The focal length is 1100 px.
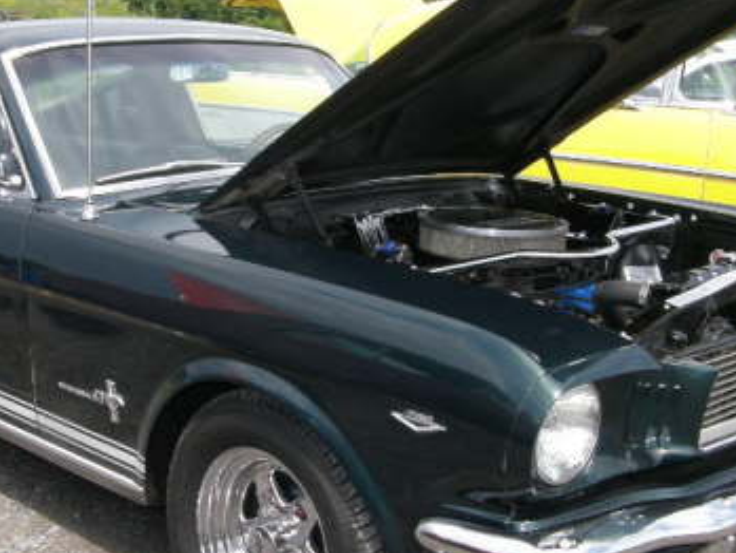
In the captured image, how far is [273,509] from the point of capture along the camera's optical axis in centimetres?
276

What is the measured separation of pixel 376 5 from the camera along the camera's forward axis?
960cm

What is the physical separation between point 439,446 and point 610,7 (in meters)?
1.46

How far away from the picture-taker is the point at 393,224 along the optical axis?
3561mm

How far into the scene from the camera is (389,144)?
3.36 m

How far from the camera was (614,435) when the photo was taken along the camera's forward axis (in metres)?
2.38

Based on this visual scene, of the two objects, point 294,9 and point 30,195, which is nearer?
point 30,195

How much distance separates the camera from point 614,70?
11.9ft

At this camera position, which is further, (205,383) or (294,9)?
(294,9)

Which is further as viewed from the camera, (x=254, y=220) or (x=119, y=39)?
(x=119, y=39)

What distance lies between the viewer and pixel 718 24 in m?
3.50

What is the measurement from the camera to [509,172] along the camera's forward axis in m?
4.05

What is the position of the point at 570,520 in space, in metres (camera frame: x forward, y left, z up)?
(2.29, -0.41, -0.49)

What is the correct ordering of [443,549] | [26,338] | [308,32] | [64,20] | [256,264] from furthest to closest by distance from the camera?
[308,32], [64,20], [26,338], [256,264], [443,549]

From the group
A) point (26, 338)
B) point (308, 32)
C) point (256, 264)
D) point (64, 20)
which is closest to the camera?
point (256, 264)

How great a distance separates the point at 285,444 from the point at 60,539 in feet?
4.24

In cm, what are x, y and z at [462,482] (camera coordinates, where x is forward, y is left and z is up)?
(228, -19, -42)

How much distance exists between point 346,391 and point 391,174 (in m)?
1.34

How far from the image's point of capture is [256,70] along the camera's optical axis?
3968 mm

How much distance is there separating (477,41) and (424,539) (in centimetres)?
128

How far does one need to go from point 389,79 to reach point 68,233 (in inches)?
40.1

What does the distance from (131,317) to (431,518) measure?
3.34 ft

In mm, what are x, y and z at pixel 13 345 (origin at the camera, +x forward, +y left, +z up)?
(3282, 1066, -206)
